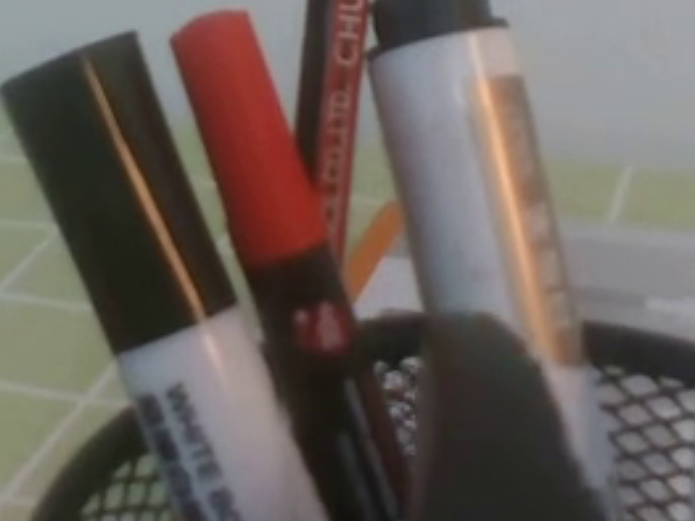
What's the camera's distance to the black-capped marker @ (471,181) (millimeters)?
173
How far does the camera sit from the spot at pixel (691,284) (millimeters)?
372
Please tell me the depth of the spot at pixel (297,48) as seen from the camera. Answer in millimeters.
506
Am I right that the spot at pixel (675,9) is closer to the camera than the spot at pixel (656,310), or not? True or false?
false
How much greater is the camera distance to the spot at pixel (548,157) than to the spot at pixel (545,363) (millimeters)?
315
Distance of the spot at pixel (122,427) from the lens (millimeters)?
171
